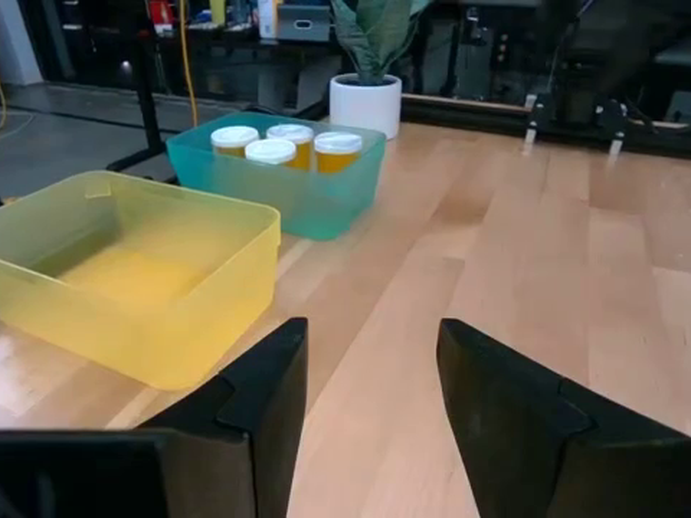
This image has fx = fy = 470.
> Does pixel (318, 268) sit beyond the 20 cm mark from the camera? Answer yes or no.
Yes.
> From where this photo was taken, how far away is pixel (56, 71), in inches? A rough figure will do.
Approximately 147 in.
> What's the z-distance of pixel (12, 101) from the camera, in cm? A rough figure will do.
Approximately 370 cm.
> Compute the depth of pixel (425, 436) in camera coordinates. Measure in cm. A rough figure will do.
Approximately 24 cm.
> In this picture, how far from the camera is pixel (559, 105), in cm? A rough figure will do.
Approximately 64 cm.
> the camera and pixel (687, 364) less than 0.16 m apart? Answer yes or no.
No.
